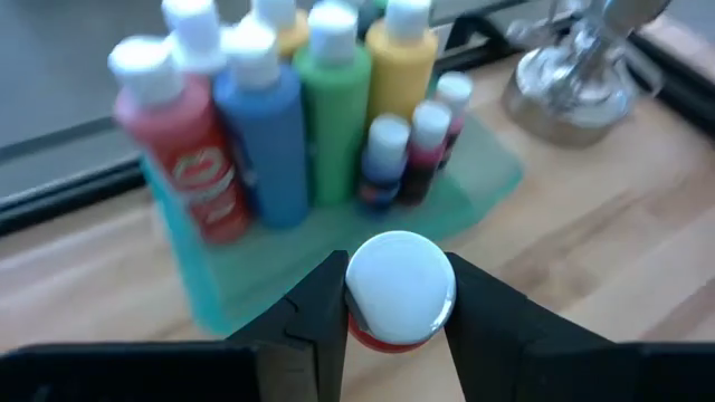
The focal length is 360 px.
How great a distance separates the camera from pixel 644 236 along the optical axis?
348mm

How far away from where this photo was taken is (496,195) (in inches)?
14.29

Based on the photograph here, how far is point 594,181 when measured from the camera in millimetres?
380

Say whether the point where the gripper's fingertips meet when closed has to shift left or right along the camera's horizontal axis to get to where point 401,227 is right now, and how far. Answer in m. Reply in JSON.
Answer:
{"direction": "right", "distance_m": 0.027}

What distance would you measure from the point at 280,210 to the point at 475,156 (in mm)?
219

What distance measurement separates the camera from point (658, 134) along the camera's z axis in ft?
1.385

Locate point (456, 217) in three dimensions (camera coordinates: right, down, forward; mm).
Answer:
(90, 12, 341)

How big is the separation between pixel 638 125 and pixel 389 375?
0.415 metres

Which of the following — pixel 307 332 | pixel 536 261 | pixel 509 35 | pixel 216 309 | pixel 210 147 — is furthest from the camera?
pixel 509 35

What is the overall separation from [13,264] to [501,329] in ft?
1.271

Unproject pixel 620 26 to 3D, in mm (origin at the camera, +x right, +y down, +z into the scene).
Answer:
(236, -162, 325)

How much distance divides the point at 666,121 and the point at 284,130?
1.550 feet

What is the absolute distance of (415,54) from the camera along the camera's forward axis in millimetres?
239

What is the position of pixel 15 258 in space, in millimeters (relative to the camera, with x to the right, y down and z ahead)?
(-287, 45, 298)

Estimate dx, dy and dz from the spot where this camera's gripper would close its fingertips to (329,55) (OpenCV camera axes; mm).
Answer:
(-29, -109, 109)

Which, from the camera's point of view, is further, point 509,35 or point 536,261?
point 509,35

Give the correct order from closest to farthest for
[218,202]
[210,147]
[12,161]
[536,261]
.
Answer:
[210,147] < [218,202] < [536,261] < [12,161]

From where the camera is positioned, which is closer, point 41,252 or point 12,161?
point 41,252

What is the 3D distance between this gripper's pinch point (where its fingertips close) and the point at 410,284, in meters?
0.019

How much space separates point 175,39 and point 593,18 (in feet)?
1.178

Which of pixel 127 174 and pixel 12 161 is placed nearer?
pixel 127 174

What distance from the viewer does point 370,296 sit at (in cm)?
8.9

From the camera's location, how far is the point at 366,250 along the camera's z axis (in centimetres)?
9.4

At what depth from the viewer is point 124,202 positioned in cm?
33.4

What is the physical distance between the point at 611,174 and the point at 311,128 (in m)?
0.333

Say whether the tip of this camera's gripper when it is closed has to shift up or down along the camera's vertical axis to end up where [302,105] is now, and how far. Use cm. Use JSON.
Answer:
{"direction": "up", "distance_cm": 8.1}

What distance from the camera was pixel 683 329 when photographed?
0.987 ft
